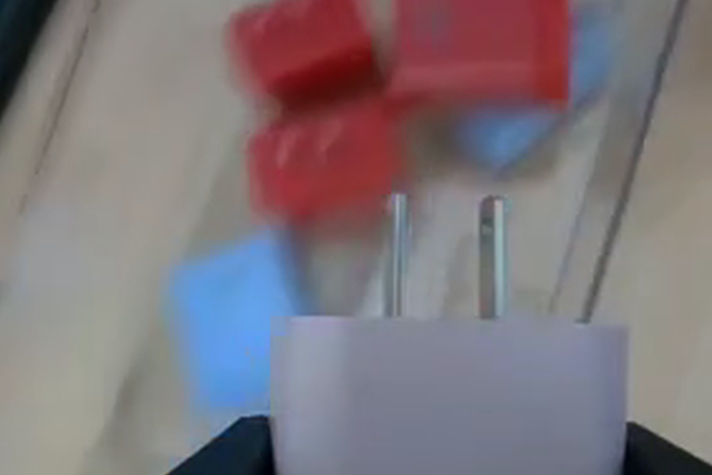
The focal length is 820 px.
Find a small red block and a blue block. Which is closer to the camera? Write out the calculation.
Small red block: at (326, 155), depth ≈ 25.4 cm
Blue block: at (236, 291), depth ≈ 28.2 cm
Compare the depths: 25.4 < 28.2
Closer: small red block
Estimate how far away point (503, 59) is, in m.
0.249
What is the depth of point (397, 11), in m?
0.255
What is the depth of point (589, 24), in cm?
30.3
